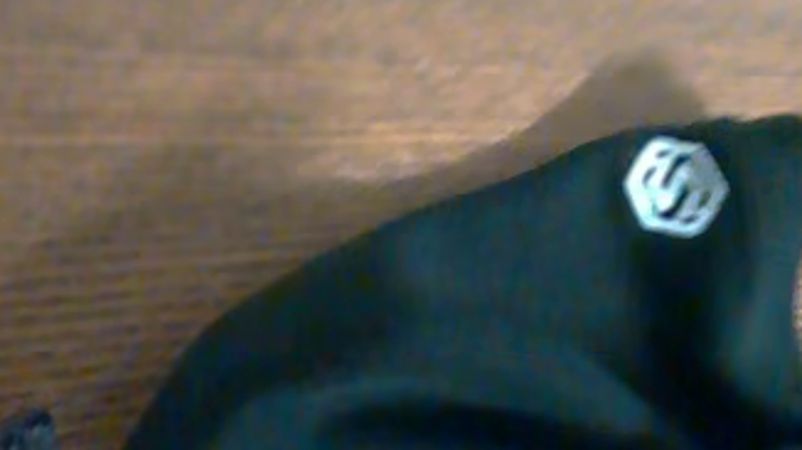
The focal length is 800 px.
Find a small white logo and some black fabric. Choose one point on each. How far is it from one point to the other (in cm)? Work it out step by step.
Small white logo: pixel (677, 188), depth ≈ 15.2 cm
Black fabric: pixel (495, 419), depth ≈ 13.4 cm
Gap across the image ≈ 5.2 cm
Depth gap = 15.2 − 13.4 = 1.8 cm
Straight-line distance = √(gap across the image² + depth gap²) = √(5.2² + 1.8²) = 5.5 cm
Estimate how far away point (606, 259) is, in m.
0.15
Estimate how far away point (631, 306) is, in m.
0.15
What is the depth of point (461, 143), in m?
0.15
